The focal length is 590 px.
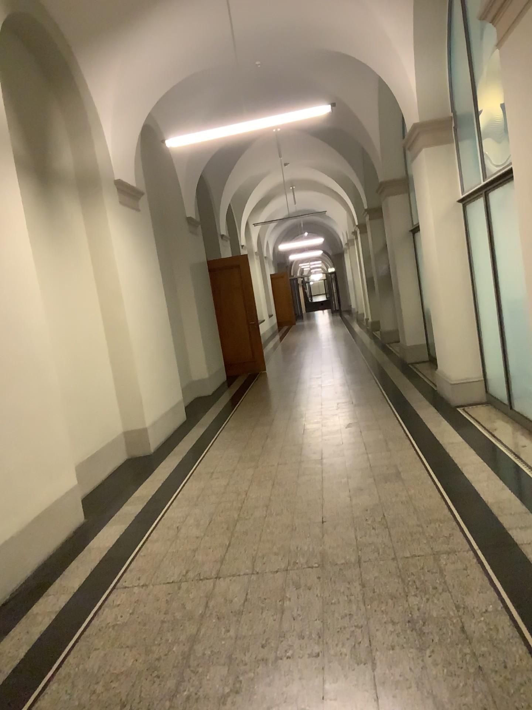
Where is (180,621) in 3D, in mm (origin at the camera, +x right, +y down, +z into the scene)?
(-427, 1317, 2900)

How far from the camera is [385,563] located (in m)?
3.17

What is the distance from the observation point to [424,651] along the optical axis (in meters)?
2.39

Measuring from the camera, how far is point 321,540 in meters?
3.56

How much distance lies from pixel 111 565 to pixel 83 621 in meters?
0.62

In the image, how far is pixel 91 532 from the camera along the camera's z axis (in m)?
4.25

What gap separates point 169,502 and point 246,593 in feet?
5.59

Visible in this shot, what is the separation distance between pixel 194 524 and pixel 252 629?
1.46m

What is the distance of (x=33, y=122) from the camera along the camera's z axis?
4.70 metres

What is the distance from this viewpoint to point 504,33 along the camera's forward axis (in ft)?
11.4

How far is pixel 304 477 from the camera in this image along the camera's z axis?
15.5 feet

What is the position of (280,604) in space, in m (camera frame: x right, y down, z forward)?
(0.06, 1.24, 2.91)

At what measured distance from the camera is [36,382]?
4.19m

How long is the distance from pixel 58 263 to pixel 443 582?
3752 mm

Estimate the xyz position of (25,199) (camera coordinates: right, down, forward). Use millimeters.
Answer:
(-1780, -1126, 4340)

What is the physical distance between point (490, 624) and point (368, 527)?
1.20 metres

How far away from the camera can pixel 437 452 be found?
4855 millimetres
